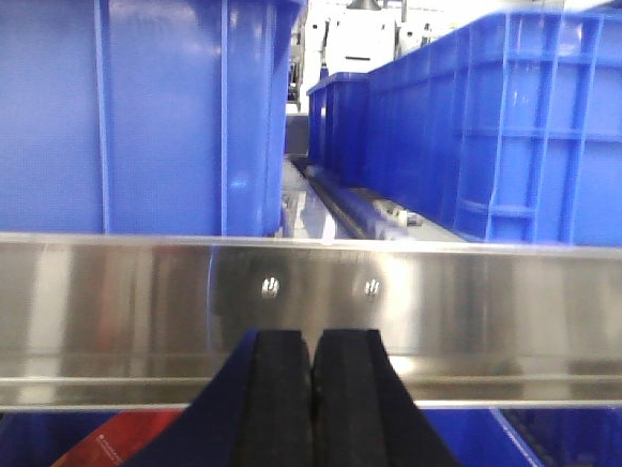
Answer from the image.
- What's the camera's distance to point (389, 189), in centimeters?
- 60cm
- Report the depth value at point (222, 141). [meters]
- 0.29m
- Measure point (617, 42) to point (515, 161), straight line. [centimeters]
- 10cm
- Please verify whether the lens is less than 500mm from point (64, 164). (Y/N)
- Y
